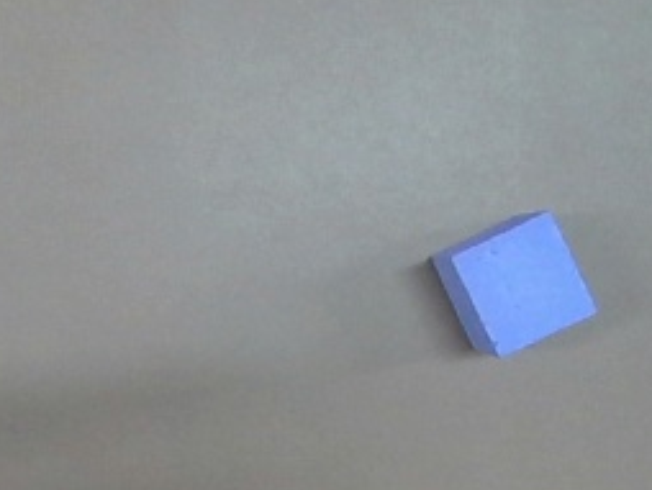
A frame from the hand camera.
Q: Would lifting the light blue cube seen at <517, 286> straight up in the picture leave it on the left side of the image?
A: No
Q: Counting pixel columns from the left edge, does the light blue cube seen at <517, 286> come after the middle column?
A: Yes
